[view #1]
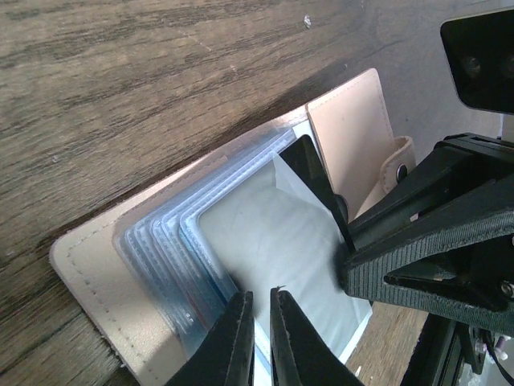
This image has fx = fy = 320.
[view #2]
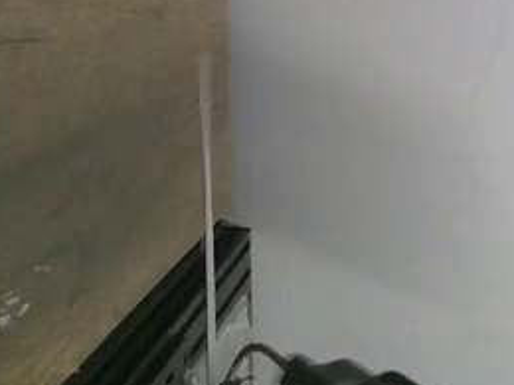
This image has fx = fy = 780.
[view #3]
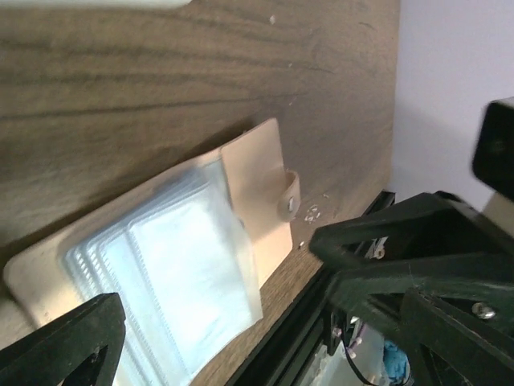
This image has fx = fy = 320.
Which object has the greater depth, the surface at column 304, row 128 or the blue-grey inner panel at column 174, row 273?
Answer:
the surface at column 304, row 128
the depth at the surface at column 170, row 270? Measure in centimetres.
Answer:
13.4 cm
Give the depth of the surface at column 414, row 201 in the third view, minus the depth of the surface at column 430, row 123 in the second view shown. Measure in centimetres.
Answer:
-55.2 cm
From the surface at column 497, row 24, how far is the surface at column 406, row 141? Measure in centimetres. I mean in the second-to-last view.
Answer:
13.2 cm
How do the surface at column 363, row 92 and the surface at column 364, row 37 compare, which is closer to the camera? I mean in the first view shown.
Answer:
the surface at column 363, row 92
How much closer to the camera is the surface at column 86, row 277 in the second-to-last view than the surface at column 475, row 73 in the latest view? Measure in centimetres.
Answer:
7.7 cm
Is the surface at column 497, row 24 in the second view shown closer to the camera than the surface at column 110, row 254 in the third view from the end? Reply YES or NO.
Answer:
NO
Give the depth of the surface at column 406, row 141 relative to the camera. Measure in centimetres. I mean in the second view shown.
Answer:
73.5 cm
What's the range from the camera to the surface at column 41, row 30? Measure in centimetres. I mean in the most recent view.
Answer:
9.6 cm
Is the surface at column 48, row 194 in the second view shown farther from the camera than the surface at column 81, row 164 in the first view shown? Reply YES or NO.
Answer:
YES
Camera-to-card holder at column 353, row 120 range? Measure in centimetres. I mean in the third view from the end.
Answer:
15.3 cm
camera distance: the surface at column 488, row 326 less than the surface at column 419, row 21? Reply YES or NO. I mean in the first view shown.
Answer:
YES
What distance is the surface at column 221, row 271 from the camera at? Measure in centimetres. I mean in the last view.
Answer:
15.9 cm
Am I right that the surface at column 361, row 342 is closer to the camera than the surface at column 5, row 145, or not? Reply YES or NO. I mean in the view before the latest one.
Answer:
NO
